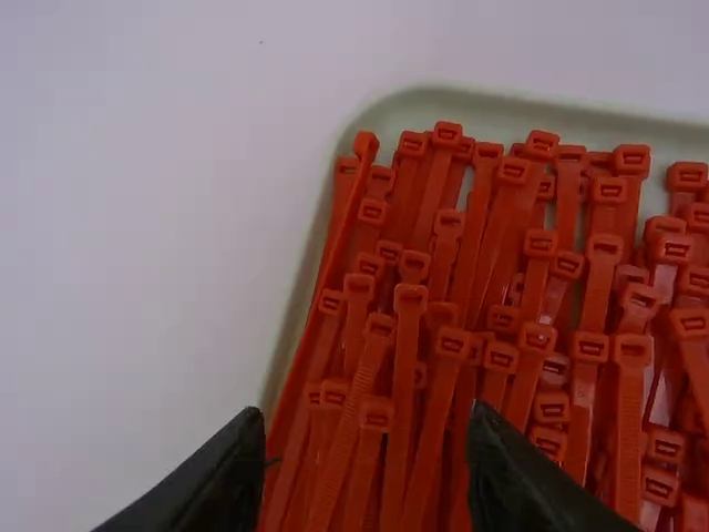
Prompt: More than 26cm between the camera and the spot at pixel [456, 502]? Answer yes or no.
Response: No

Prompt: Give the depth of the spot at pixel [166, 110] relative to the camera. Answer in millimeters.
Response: 179mm

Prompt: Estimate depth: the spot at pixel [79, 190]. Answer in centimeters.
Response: 18.0cm

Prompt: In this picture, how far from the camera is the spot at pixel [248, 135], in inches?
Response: 6.6in

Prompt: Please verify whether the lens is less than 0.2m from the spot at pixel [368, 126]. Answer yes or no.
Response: Yes

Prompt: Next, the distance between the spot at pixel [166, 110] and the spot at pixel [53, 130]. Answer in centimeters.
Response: 5.6cm

